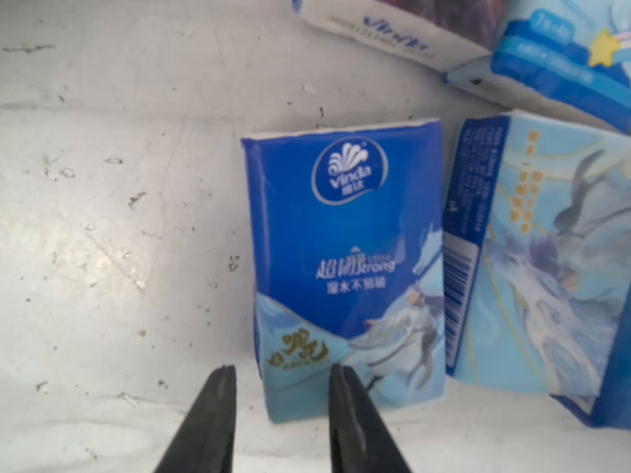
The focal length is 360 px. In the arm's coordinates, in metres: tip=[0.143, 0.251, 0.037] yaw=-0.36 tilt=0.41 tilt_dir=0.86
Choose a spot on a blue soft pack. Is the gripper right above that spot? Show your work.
Blue soft pack: at (344, 250)
Spot straight below the gripper: (286, 388)
Gap right in the image ≈ 0.013 m
Gap up in the image ≈ 0.036 m
Image right, in the arm's axes = (cos(yaw), sin(yaw)) = (cos(-0.36), sin(-0.36)) = (0.936, -0.352)
Image up, in the arm's axes = (-sin(yaw), cos(yaw)) = (0.352, 0.936)
Move = gap right * image right + gap up * image up = 0.013 * (0.936, -0.352) + 0.036 * (0.352, 0.936) = (0.025, 0.029) m
New position = tip + move = (0.143, 0.251) + (0.025, 0.029) = (0.168, 0.280) m
Length of the move = sqrt(0.025^2 + 0.029^2) = 0.038 m
Lined up (within 0.02 m)? 0.038 >= 0.02, so no
